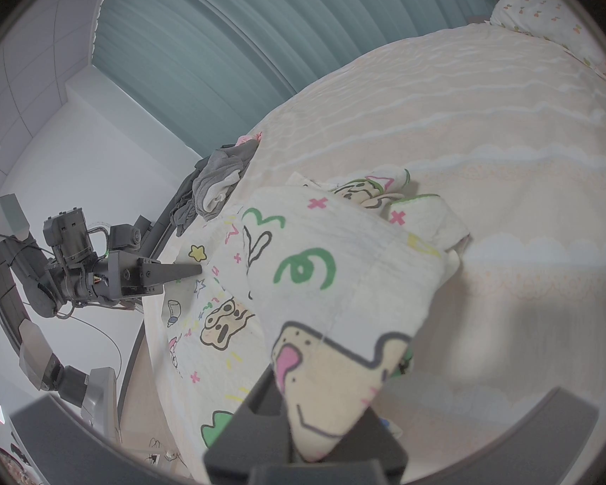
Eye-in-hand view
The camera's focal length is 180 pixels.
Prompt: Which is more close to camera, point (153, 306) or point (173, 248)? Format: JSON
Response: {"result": "point (153, 306)"}

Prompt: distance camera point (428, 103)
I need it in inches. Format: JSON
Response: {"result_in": 6.5}

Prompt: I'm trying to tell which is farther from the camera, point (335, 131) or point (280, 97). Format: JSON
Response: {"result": "point (280, 97)"}

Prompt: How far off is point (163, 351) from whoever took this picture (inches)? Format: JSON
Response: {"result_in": 9.0}

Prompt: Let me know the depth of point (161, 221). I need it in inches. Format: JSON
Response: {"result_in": 71.8}

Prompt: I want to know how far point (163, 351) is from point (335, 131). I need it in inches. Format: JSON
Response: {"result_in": 18.1}

